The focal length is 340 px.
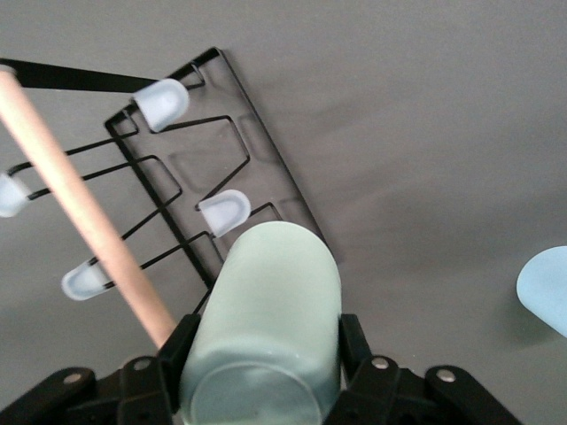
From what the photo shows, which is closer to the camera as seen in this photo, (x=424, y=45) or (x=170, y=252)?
(x=424, y=45)

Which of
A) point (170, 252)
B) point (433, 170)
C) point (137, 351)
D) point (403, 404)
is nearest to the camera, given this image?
point (403, 404)

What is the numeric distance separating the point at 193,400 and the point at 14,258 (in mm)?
383

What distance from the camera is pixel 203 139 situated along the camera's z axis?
32.4 centimetres

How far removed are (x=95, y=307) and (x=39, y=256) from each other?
0.272 feet

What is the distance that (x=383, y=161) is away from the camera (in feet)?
1.032

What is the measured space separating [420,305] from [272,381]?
0.285 metres

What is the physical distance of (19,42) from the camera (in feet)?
1.033

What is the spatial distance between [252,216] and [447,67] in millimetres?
218

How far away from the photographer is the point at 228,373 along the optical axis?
0.109 meters

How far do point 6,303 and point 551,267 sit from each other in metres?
0.579

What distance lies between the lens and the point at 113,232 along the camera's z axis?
16.5 centimetres

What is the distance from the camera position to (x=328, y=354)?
0.391 ft

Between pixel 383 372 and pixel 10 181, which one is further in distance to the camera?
pixel 10 181

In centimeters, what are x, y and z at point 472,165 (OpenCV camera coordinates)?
(16.9, -4.4, 30.8)

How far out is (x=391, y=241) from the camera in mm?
335

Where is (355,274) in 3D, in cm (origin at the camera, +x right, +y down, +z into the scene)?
(7.1, 6.2, 34.9)

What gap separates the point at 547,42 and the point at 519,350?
0.294 meters

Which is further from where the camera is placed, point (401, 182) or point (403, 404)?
point (401, 182)

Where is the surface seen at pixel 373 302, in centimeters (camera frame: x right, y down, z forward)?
(9.1, 9.2, 35.6)

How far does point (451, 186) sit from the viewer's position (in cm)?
31.5

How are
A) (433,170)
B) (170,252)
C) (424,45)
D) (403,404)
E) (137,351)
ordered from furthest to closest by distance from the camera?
(137,351) → (170,252) → (433,170) → (424,45) → (403,404)

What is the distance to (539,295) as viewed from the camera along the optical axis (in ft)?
1.000
